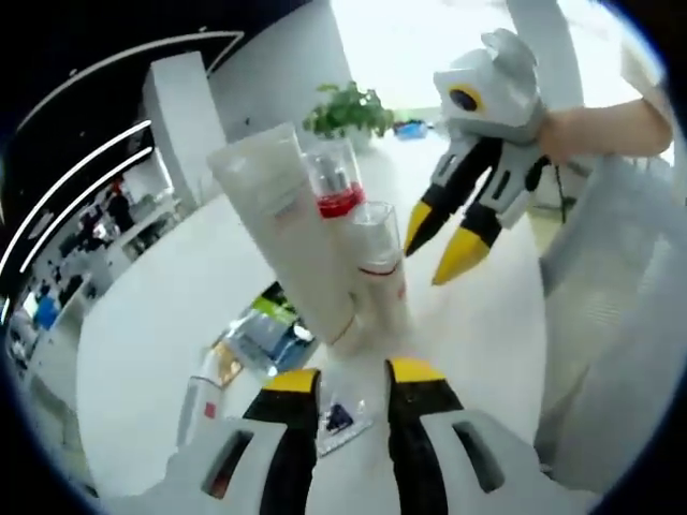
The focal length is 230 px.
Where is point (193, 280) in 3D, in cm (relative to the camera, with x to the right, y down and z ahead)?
(-31.1, 4.8, 38.1)

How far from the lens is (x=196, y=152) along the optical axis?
210.7 centimetres

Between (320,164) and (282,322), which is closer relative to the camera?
(320,164)

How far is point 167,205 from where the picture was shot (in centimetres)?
198.4

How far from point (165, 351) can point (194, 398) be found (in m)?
0.159

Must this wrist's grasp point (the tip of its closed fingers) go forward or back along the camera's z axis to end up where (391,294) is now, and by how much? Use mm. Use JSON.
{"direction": "forward", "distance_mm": 40}

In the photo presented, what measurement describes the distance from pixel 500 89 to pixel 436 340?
20.7 centimetres

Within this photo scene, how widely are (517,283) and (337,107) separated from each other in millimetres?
885

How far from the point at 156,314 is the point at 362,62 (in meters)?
2.587

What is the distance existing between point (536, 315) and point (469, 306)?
0.077m

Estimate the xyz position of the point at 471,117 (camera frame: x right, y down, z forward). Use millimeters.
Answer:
(95, -107, 133)

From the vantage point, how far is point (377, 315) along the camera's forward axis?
0.617ft

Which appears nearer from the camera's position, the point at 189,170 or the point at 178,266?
the point at 178,266

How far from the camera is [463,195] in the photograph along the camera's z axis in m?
0.177

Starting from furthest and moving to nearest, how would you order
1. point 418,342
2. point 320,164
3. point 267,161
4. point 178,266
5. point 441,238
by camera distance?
point 178,266 > point 441,238 > point 418,342 > point 320,164 > point 267,161

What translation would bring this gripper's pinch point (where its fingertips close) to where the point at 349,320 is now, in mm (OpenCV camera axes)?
(3, 2, 60)

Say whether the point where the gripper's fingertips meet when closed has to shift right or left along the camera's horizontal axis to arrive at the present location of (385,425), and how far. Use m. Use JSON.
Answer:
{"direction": "right", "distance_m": 0.031}

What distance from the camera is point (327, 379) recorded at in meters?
0.182

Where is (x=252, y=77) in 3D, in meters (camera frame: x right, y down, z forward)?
(-1.308, -2.444, 2.190)

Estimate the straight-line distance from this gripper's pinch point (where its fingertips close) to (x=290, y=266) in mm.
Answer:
55

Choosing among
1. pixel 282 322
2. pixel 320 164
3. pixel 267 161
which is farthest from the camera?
pixel 282 322

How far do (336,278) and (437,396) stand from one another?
0.110 meters

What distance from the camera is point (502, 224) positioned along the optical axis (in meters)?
0.134

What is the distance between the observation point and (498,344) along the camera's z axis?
0.161m

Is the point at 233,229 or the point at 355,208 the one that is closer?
the point at 355,208

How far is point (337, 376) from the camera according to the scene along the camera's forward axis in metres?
0.182

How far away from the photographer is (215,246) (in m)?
0.487
